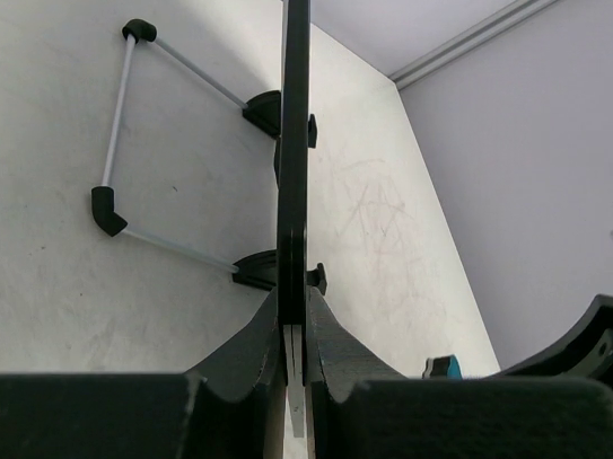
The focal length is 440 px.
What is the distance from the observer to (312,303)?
0.125 m

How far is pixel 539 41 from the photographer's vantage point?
2.481 feet

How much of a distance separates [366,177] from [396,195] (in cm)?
8.7

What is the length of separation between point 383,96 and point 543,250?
1.218ft

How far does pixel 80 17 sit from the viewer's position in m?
0.260

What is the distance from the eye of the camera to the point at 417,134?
862mm

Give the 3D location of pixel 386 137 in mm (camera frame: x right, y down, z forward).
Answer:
(121, -140, 678)

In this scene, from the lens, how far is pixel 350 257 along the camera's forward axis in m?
0.427

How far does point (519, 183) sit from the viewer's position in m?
0.761

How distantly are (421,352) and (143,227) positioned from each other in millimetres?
353

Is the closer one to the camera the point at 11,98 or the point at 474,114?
the point at 11,98

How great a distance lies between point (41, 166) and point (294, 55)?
0.154 m

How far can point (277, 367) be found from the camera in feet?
0.280

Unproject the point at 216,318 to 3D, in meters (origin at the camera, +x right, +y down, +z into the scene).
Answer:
(-0.053, 0.052, 0.256)

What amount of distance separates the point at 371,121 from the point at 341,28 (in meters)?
0.155

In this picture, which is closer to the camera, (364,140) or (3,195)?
(3,195)

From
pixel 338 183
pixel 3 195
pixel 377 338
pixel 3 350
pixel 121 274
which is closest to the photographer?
pixel 3 350

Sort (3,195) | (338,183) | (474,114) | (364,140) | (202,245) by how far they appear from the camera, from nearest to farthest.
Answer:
1. (3,195)
2. (202,245)
3. (338,183)
4. (364,140)
5. (474,114)

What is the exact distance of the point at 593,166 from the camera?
70.5 cm

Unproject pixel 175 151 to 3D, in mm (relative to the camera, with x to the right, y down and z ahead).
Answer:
(-83, -49, 283)

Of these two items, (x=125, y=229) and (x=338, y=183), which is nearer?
(x=125, y=229)

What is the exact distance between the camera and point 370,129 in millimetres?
630

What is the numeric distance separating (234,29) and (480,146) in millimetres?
542
